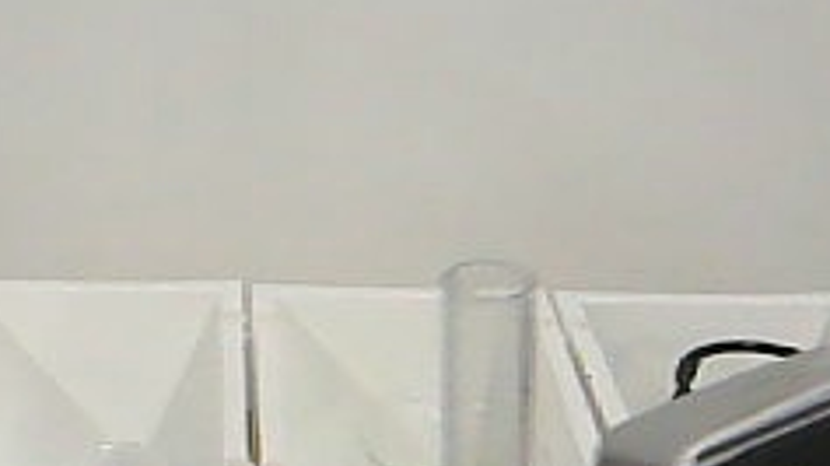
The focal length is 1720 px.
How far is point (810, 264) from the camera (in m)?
0.962
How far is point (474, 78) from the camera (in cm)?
91.4
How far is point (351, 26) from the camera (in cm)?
90.6
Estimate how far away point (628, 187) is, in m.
0.935
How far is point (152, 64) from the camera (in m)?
0.917
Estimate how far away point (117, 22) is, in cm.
90.7
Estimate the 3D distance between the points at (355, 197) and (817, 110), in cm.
25.1
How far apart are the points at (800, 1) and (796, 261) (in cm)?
15.0
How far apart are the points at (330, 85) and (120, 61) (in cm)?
11.3
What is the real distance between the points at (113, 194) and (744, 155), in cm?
34.3
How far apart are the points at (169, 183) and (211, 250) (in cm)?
4.6
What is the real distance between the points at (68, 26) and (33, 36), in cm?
2.0
